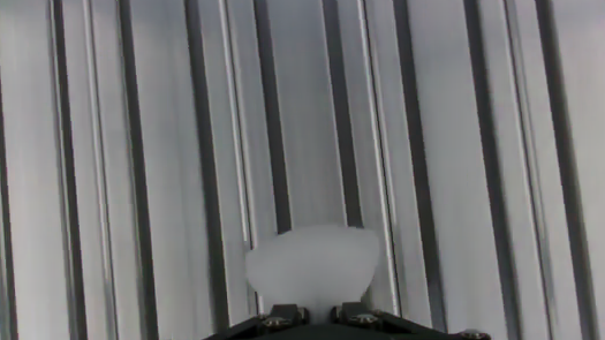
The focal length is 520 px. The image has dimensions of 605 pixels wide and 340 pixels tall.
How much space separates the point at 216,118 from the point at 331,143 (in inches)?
2.66

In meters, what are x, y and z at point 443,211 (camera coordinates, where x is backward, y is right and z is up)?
(-0.287, 0.078, -0.023)

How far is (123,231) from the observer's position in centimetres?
29.8

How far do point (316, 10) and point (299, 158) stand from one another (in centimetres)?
8.6

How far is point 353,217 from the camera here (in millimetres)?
290

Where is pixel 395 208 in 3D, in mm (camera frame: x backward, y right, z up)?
(-289, 52, -21)

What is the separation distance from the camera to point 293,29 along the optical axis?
0.30 meters

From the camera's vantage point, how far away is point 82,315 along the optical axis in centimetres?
29.4

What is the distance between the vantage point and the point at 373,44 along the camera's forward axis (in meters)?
0.30

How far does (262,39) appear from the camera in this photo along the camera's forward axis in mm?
303

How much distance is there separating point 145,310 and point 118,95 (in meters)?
0.12

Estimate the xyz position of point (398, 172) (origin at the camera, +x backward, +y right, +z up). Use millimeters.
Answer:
(-291, 54, -1)

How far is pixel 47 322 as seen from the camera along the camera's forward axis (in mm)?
295

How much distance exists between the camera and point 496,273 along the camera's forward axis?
0.28m

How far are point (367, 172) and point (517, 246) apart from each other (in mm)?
92

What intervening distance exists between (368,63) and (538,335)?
177 mm

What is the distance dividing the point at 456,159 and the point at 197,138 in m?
0.15

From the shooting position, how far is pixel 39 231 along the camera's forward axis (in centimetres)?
30.0
